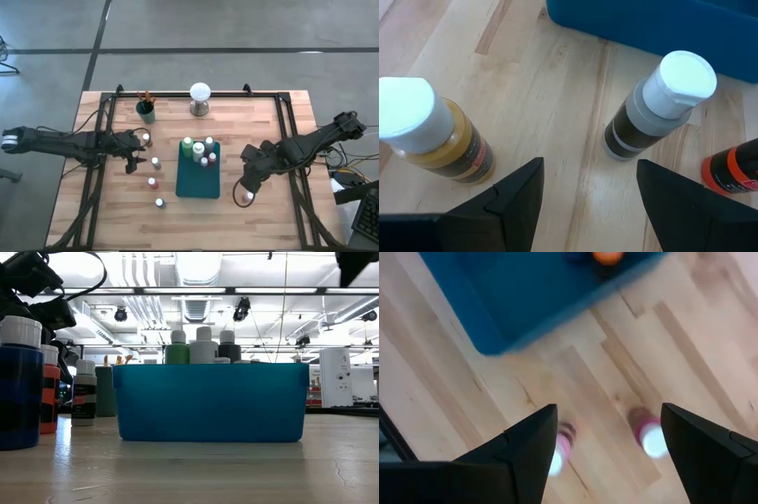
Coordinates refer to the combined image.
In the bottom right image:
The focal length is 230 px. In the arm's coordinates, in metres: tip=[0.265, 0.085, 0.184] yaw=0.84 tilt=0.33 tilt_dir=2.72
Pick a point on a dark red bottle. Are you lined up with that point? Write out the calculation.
Dark red bottle: pixel (651, 437)
Spot straight below the gripper: (616, 383)
Gap right in the image ~ 0.033 m
Gap up in the image ~ -0.041 m
Image right, in the arm's axes = (cos(yaw), sin(yaw)) = (cos(0.84), sin(0.84)) = (0.667, 0.745)
Image up, in the arm's axes = (-sin(yaw), cos(yaw)) = (-0.745, 0.667)
Move = gap right * image right + gap up * image up = 0.033 * (0.667, 0.745) + (-0.041) * (-0.745, 0.667) = (0.053, -0.003) m
Goal = tip + move = (0.265, 0.085) + (0.053, -0.003) = (0.318, 0.082) m
Length of the move = sqrt(0.053**2 + (-0.003)**2) = 0.053 m
Lined up (within 0.02 m)? 0.053 >= 0.02, so no
